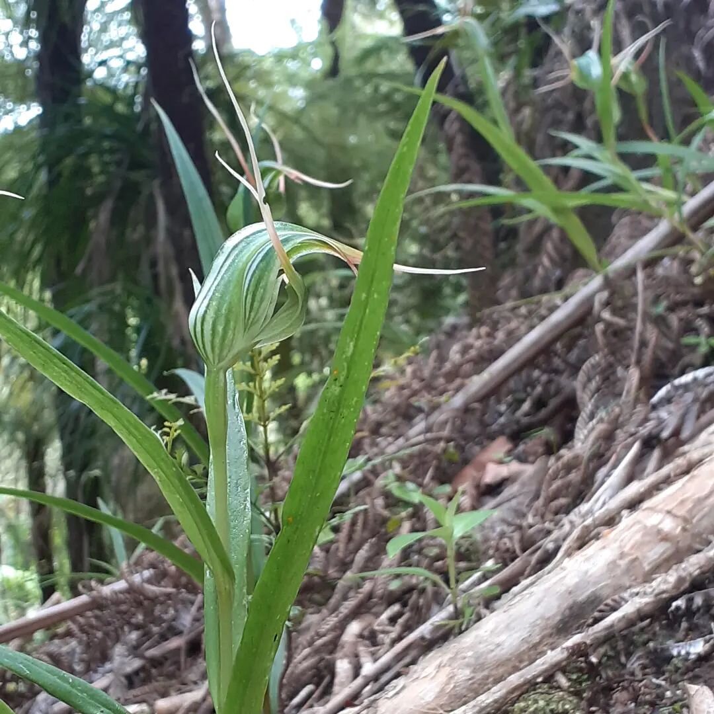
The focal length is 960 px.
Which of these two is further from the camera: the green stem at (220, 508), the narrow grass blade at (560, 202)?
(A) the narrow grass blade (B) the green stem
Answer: (A) the narrow grass blade
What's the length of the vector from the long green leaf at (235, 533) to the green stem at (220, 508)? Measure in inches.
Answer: 0.9 inches
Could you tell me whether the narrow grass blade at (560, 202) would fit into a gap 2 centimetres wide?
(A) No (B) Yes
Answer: (B) Yes
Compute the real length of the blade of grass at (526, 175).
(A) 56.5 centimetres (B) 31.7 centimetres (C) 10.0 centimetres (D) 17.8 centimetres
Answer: (D) 17.8 centimetres
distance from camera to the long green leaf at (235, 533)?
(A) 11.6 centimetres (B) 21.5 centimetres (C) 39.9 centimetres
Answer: (C) 39.9 centimetres
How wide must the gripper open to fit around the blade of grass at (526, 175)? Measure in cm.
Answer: 1.4 centimetres
